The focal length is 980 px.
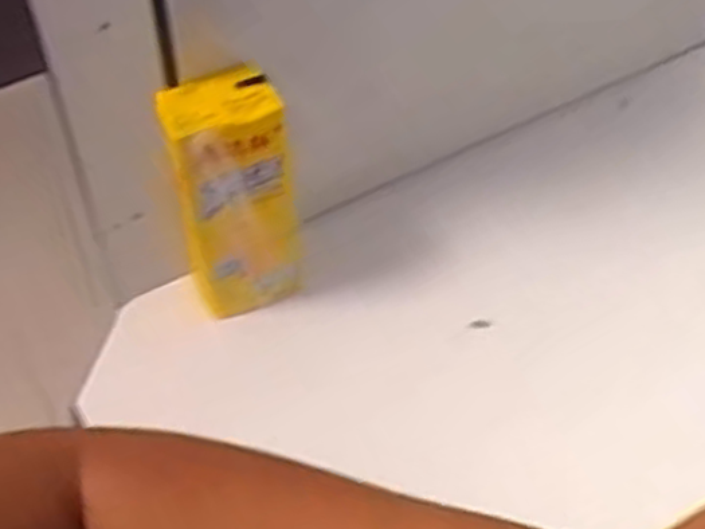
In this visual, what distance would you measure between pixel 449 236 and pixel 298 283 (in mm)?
96

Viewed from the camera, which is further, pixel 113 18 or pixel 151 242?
pixel 151 242

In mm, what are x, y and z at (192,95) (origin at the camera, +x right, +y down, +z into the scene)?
(-76, -80, 464)

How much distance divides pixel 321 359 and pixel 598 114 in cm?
24.8

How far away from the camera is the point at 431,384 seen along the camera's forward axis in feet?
1.929

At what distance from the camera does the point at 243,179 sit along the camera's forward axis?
477 mm

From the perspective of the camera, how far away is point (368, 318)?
22.11 inches

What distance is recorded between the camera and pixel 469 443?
0.607m

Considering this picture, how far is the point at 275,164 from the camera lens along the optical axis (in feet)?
1.568

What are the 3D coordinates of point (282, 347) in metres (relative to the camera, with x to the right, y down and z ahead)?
(-0.040, 0.047, 0.559)

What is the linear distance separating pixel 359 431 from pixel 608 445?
15.9 cm

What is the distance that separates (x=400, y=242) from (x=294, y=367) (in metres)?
0.095

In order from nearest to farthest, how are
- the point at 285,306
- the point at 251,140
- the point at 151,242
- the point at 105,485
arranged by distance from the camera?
the point at 105,485 → the point at 251,140 → the point at 285,306 → the point at 151,242

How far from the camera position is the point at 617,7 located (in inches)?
22.55

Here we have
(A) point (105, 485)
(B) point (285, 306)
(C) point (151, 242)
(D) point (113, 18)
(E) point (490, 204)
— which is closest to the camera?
(A) point (105, 485)

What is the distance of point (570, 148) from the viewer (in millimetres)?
634

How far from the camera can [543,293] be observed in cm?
59.6

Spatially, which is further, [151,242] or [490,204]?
[151,242]

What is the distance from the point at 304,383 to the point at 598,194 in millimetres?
223

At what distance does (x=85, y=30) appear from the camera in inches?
35.79

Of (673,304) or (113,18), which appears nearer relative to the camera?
(673,304)

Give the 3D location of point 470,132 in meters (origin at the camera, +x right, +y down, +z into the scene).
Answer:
(0.076, -0.085, 0.631)

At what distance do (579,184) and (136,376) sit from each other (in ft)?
0.982
